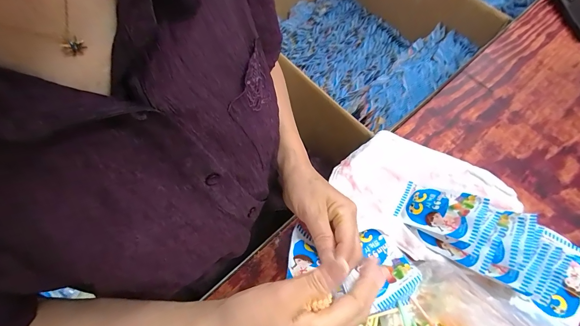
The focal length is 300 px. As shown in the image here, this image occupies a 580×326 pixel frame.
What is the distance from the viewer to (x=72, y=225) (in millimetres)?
204

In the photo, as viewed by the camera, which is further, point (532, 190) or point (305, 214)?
point (532, 190)

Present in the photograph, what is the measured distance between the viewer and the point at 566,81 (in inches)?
20.57

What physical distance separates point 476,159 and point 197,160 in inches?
16.42

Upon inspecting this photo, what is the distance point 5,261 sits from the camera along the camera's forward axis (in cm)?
20.1

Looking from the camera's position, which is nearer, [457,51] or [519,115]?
[519,115]

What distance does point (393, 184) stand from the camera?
0.445 metres

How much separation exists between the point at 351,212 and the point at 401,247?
0.409ft

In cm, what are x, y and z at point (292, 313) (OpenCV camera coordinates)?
(0.2, 11.4, 22.8)

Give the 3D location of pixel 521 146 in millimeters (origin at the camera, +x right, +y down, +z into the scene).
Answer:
(359, -25, 469)

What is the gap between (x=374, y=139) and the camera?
1.538 ft

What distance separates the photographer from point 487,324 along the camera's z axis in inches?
12.18

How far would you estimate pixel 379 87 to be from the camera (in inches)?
26.70

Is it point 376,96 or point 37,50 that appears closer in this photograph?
point 37,50

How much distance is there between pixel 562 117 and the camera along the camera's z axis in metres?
0.487

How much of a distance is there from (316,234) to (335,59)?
24.95 inches

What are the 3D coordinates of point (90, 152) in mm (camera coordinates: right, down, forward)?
(-127, -6, 191)

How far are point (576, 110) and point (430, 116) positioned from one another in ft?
0.799

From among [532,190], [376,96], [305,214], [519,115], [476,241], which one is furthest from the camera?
[376,96]

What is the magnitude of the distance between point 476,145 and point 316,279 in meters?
0.377

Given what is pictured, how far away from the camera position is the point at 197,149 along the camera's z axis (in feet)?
0.783

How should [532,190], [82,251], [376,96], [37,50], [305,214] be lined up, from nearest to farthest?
1. [37,50]
2. [82,251]
3. [305,214]
4. [532,190]
5. [376,96]

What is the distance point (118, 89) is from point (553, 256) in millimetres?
450
